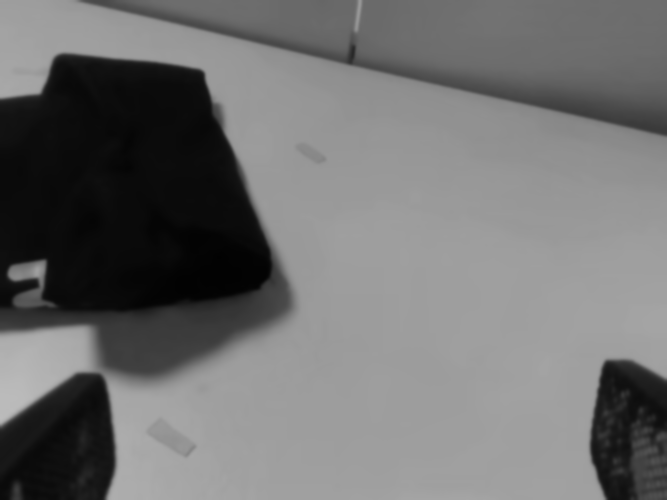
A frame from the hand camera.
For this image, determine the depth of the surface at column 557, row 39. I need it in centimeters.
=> 49.4
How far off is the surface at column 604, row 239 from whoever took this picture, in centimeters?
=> 39.6
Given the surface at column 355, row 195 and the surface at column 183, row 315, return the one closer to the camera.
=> surface at column 183, row 315
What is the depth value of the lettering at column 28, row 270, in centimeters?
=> 28.1
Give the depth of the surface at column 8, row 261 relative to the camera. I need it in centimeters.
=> 28.2
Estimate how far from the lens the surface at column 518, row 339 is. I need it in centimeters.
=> 32.1
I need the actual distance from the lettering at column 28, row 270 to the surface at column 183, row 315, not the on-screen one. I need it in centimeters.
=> 8.4
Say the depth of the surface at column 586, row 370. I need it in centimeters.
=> 31.1
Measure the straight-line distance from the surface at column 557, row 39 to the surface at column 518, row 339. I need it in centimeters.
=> 31.7
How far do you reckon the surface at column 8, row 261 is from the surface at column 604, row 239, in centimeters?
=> 39.5
